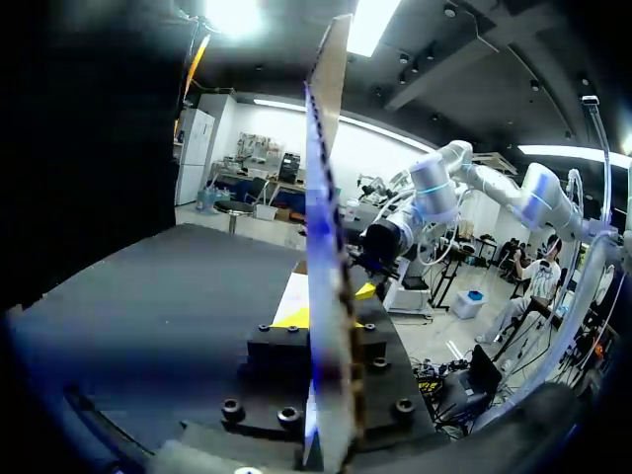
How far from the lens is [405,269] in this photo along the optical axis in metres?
1.452

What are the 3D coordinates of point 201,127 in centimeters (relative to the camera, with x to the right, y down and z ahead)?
(-229.1, -206.1, 330.0)

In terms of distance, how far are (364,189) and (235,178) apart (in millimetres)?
3146

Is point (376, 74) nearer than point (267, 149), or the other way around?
point (376, 74)

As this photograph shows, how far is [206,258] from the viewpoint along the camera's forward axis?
1.571 feet

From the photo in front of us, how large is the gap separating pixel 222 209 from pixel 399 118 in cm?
440.1

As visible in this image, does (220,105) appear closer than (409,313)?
No

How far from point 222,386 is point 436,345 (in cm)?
183.1

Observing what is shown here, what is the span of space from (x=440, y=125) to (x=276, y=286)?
217.71 inches

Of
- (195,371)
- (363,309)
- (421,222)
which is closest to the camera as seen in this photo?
(195,371)

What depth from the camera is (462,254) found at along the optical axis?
177.6 cm

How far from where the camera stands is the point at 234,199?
4.037 m

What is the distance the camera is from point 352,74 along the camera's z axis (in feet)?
10.343

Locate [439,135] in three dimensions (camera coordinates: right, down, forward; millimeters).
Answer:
(3026, -2383, 4129)

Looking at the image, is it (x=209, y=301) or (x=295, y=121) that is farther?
(x=295, y=121)

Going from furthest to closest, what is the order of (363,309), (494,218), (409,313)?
1. (494,218)
2. (409,313)
3. (363,309)

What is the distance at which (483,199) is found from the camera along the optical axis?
4676mm

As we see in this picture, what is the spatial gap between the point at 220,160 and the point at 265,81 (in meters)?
2.139

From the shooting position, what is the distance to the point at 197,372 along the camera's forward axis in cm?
18.5

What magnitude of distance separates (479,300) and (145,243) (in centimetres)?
288.7

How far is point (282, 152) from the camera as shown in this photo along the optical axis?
14.871 ft

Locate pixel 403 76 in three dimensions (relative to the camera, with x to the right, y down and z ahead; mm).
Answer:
(1469, -2667, 2619)

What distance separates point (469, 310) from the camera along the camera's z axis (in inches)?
70.91
